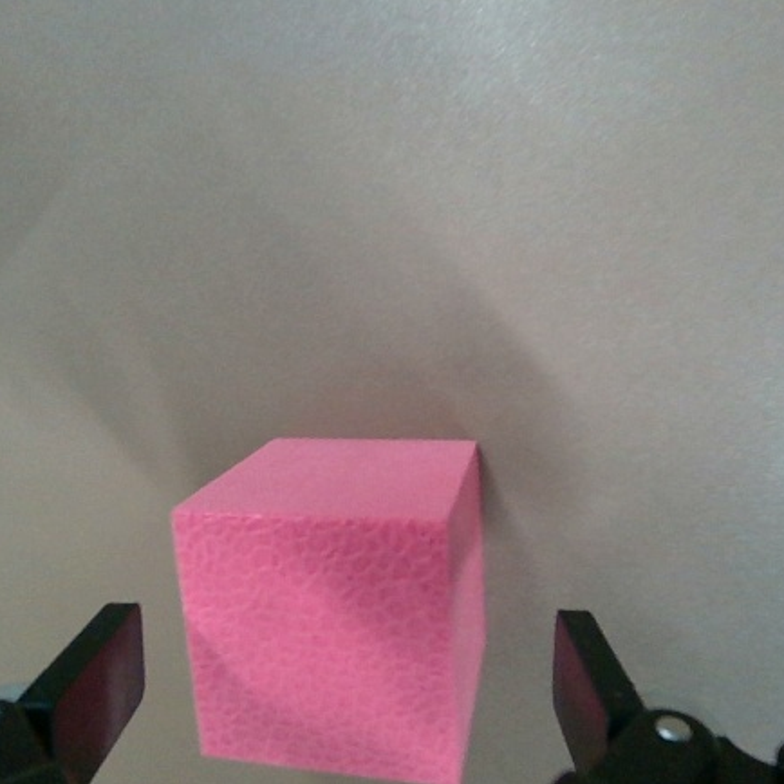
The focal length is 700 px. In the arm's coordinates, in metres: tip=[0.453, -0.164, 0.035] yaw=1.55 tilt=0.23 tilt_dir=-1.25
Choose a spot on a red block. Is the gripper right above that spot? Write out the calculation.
Red block: at (336, 609)
Going straight down, the gripper lands at: (350, 644)
Offset right in the picture ≈ 0.003 m
Offset up in the picture ≈ 0.018 m
Picture right, in the arm's axes = (cos(yaw), sin(yaw)) = (cos(1.55), sin(1.55)) = (0.021, 1.000)
Picture up, in the arm's axes = (-sin(yaw), cos(yaw)) = (-1.000, 0.021)
Move = offset right * picture right + offset up * picture up = 0.003 * (0.021, 1.000) + 0.018 * (-1.000, 0.021) = (-0.018, 0.003) m
New position = tip + move = (0.453, -0.164) + (-0.018, 0.003) = (0.435, -0.161) m
Distance to move = sqrt((-0.018)^2 + 0.003^2) = 0.018 m
Lined up (within 0.02 m)? 0.018 < 0.02, so yes
